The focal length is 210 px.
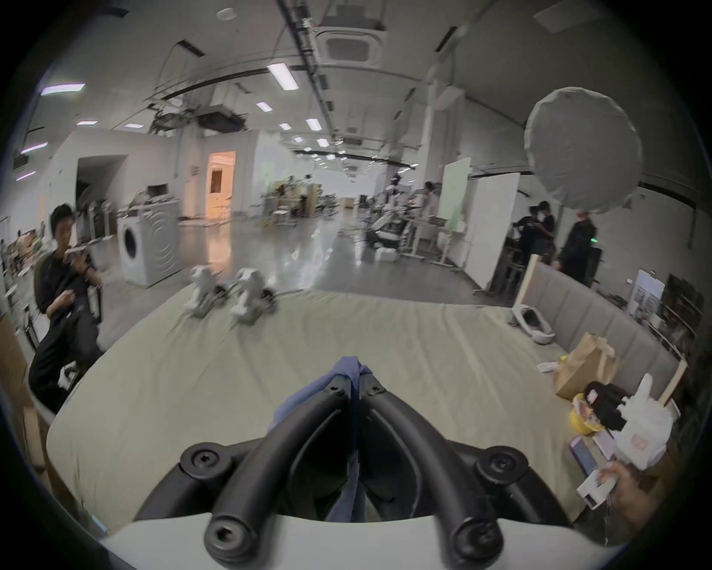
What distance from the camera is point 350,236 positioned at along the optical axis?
16.164ft

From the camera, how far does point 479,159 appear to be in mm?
5379

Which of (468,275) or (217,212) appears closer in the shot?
(468,275)

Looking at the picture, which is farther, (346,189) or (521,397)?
(346,189)

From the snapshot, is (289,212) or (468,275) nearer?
(468,275)

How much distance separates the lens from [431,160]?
499.1 centimetres

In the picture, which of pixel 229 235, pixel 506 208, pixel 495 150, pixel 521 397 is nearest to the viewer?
pixel 521 397

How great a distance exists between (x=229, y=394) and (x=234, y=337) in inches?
8.71

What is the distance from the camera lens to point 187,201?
5045 millimetres

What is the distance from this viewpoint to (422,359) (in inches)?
24.51

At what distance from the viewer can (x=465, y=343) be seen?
72.1 cm

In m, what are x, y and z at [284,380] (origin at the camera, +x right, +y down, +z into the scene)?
(-0.179, 0.237, 0.474)

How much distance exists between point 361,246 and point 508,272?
120.13 inches

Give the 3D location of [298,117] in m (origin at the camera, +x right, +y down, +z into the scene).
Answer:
(-1.905, -5.583, 5.367)

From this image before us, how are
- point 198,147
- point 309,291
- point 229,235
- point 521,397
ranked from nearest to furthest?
point 521,397
point 309,291
point 229,235
point 198,147

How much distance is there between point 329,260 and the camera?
315.0 cm

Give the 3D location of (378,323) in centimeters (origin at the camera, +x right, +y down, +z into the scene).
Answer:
(8.6, 14.1, 79.1)

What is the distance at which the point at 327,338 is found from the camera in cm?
66.0

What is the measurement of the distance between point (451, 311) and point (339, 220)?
580.9cm

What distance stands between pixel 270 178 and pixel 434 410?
763.7cm

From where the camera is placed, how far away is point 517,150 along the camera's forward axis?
16.328ft

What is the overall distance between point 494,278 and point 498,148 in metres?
5.97

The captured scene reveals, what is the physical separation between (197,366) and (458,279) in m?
3.44
